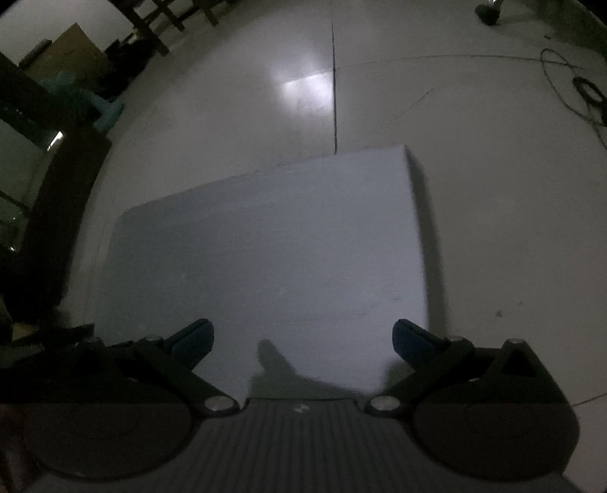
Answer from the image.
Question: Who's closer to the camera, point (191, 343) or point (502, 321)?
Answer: point (191, 343)

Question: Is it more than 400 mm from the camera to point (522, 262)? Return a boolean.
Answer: false

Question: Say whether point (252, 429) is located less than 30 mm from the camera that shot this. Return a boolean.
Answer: false

